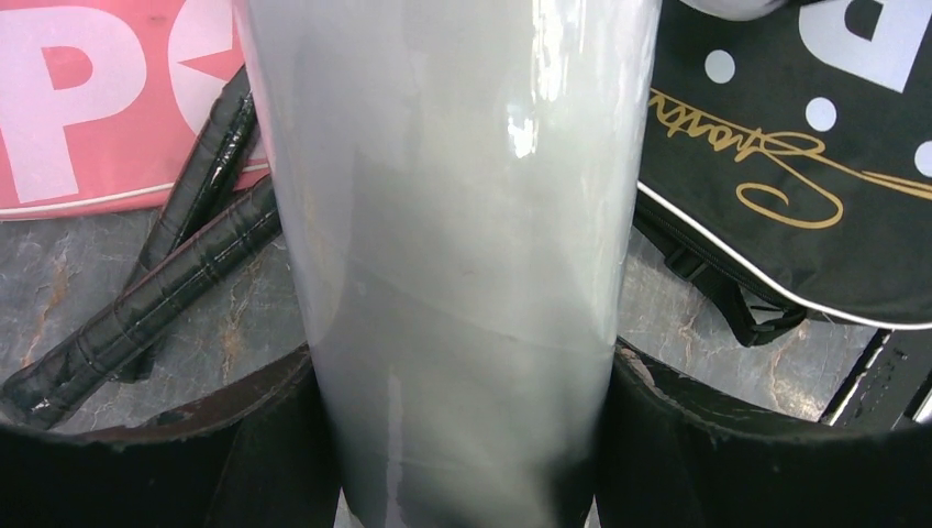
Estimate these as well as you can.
Relative to the gripper's fingertips, which is closer, the pink bag at x=118, y=66 or the white tube at x=451, y=109?
A. the pink bag
B. the white tube
B. the white tube
In the wrist camera's frame, what's the left/right, up/down and forward/back translation from the pink bag at x=118, y=66 to the black bag at x=785, y=213?
A. 371 mm to the right, 83 mm down, 3 mm back
B. 371 mm to the right, 83 mm up, 3 mm back
C. 371 mm to the left, 83 mm down, 3 mm back
D. 371 mm to the left, 83 mm up, 3 mm back
A. 371 mm to the right, 83 mm down, 3 mm back
